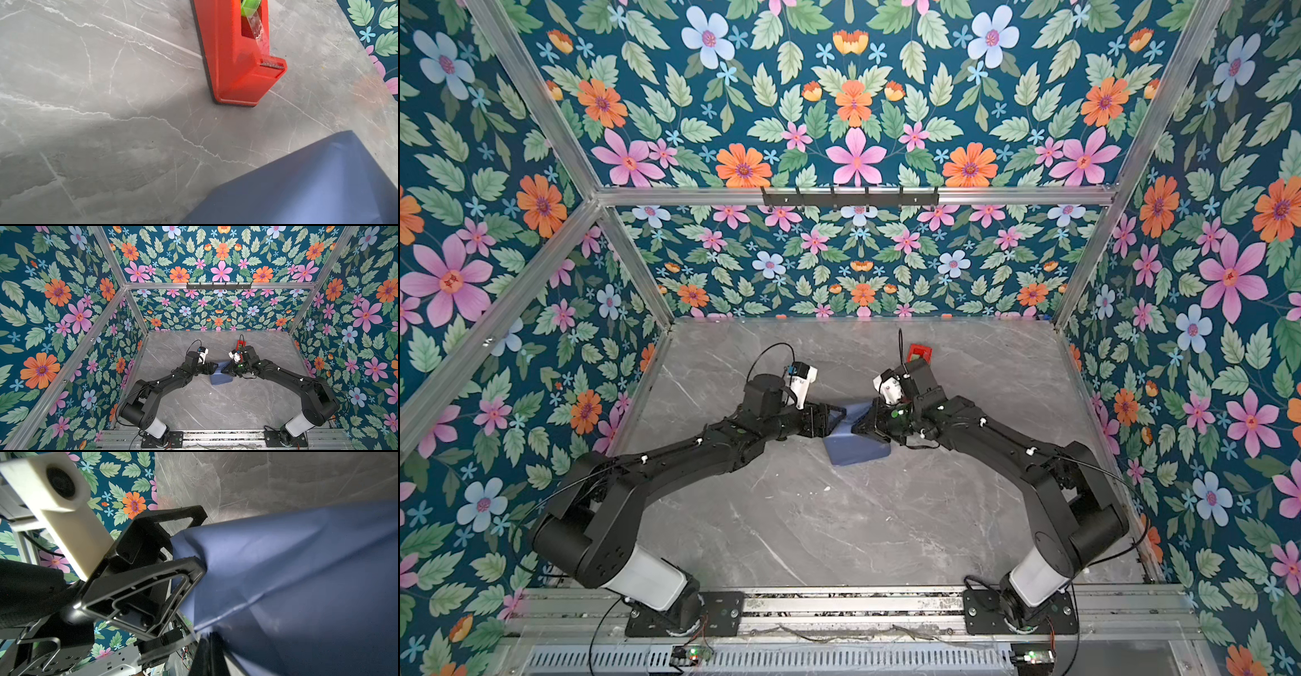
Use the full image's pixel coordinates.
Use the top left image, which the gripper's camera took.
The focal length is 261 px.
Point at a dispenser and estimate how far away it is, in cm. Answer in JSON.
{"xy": [234, 29], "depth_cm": 26.3}
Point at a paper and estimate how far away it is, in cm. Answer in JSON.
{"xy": [274, 219], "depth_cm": 10.3}
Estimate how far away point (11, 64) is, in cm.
19.5
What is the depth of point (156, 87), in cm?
25.5
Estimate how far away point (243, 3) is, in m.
0.269
